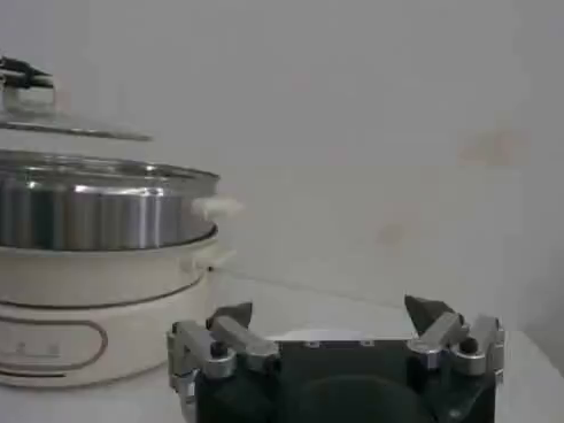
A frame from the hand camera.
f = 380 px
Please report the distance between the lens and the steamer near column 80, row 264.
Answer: 377 mm
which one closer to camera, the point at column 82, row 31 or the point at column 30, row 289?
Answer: the point at column 30, row 289
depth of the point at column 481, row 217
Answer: 650 mm
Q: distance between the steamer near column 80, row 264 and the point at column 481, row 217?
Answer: 622 mm
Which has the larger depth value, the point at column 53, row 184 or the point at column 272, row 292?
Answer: the point at column 272, row 292
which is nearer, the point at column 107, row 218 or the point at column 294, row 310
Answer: the point at column 107, row 218
